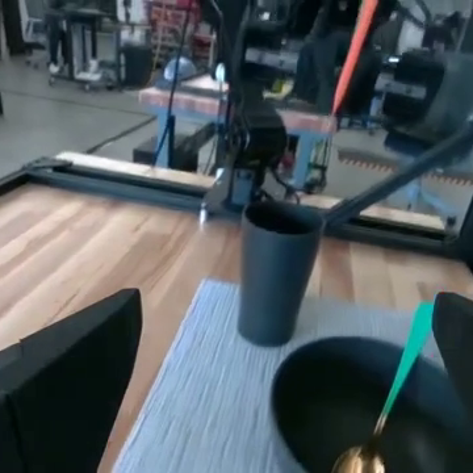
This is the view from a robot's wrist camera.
<question>How far must you still advance to be level with the green handle (centimetres)? Tell me briefly.</question>
<answer>18.8 cm more.</answer>
<question>how far to strafe and how far to raise or lower to aim at the dark bowl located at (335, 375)
I need it in centimetres. Answer in a sentence.</question>
<answer>The offset is 5.1 cm to the right and 16.0 cm down.</answer>
<question>Along the approach axis only, how far from the fingertips to the spoon (centimetres)? Tell me briefly.</question>
<answer>Close to 13.5 cm.</answer>
